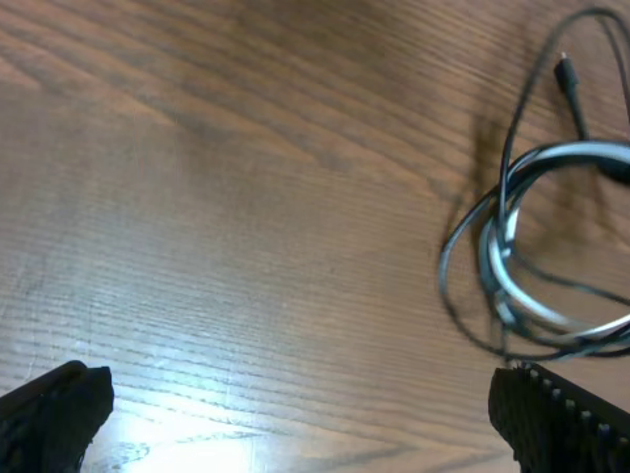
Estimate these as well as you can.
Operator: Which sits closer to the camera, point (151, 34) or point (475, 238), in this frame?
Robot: point (151, 34)
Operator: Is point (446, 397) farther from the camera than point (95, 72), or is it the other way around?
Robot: point (446, 397)
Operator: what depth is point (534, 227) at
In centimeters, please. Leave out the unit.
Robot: 32.4
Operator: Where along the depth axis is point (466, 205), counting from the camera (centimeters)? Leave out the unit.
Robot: 30.6
